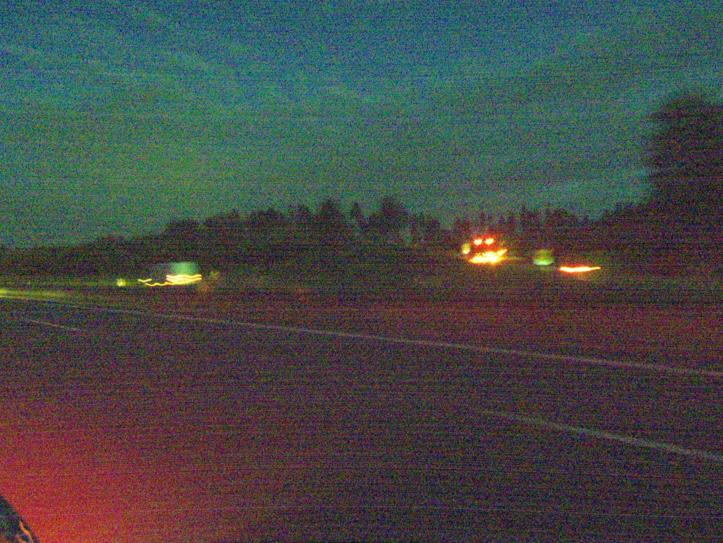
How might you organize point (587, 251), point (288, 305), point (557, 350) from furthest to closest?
point (587, 251)
point (288, 305)
point (557, 350)

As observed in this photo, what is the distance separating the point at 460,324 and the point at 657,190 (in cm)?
4515

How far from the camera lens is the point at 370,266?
43825 mm

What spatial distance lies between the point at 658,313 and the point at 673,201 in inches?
1782

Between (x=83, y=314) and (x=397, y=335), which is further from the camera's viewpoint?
(x=83, y=314)

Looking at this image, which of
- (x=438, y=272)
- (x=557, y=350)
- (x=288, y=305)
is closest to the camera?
(x=557, y=350)

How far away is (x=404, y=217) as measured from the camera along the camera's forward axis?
165ft

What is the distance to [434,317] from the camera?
10842mm

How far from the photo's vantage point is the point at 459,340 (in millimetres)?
9594

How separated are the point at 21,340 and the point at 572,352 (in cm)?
1228

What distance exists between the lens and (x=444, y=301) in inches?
422

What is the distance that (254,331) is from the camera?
11641 millimetres

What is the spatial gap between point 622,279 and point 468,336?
2149cm

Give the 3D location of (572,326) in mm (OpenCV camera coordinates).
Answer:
(4095, 1046, 8919)

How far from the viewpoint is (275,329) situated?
39.8 feet

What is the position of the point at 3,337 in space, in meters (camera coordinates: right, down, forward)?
(-9.11, 1.63, 11.13)

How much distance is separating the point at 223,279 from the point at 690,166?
50354 mm

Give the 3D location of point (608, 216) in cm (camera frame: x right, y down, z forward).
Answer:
(3533, -761, 6585)

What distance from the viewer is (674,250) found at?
4552 centimetres

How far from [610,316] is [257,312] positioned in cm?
1039

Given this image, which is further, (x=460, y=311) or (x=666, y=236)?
(x=666, y=236)

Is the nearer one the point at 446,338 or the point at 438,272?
the point at 446,338

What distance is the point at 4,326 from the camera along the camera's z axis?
44.6 feet
